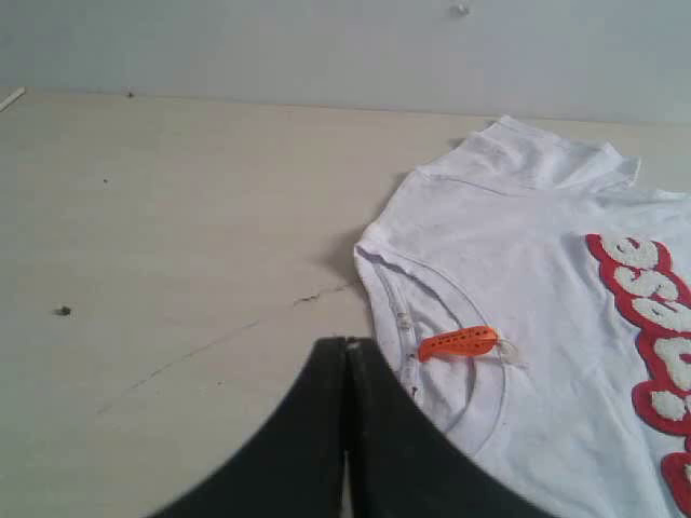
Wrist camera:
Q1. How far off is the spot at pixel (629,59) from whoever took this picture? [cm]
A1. Around 63.3cm

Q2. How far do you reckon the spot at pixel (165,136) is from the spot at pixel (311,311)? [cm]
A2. Around 30.9cm

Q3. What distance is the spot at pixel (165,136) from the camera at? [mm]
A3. Around 577mm

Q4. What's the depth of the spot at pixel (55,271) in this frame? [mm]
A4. Around 392mm

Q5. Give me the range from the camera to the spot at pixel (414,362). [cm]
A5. Around 33.5cm

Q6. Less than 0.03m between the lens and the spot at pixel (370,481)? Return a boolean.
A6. False

